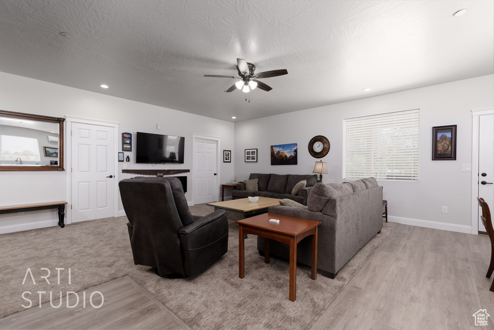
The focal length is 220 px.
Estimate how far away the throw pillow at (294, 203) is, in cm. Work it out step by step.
Edges: (279, 203), (306, 206)
True size ≈ 33.6 cm
Size in pixels = √((306 - 279)² + (206 - 203)²) = 27 px
Depth = focal length × true size / size in pixels = 220 × 33.6 / 27 = 273.8 cm
